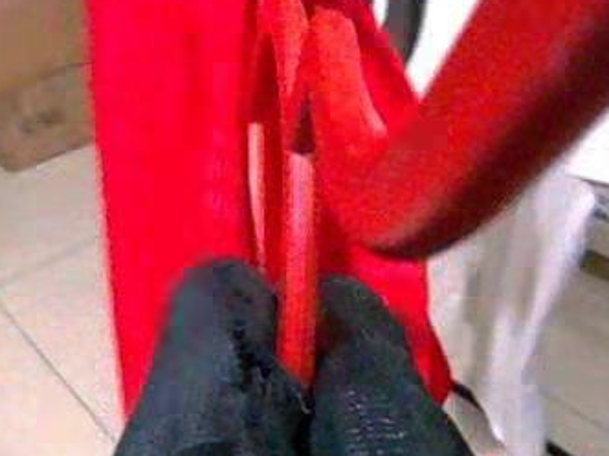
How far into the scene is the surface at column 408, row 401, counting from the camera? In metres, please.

0.069 m.

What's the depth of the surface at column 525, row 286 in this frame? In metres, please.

0.720 m.

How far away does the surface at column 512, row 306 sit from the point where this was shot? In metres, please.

0.753 m.

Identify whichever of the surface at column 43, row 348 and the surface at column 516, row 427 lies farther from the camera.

The surface at column 43, row 348.

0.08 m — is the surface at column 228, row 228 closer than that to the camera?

No.

